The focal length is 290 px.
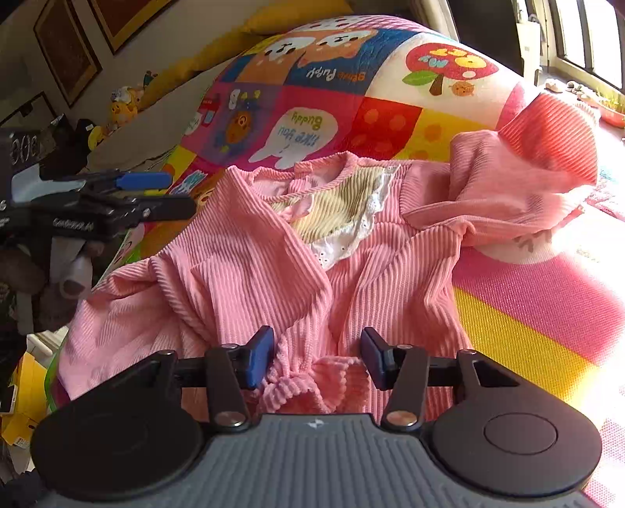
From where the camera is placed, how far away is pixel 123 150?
1.53m

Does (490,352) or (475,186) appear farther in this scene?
(475,186)

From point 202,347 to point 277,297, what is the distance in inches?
2.46

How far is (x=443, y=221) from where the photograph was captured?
0.18m

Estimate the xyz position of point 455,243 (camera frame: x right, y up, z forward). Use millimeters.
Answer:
(90, 13, 174)

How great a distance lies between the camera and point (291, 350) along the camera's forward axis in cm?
13.1

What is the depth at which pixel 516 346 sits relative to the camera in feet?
0.43

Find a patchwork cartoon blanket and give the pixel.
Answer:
[297,90]

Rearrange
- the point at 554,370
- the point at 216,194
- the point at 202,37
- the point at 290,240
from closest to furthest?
the point at 554,370
the point at 290,240
the point at 216,194
the point at 202,37

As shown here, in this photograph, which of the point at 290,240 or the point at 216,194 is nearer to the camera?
the point at 290,240

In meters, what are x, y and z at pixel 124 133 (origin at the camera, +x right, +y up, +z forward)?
(-1.255, 0.850, 1.461)

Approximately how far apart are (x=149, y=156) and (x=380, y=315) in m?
1.73

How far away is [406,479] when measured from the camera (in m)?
0.04

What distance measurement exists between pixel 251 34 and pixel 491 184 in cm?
115.1

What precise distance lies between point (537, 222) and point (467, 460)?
0.615ft

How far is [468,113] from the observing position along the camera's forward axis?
0.27 m

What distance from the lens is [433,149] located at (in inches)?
11.54

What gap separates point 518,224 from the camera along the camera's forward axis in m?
0.17
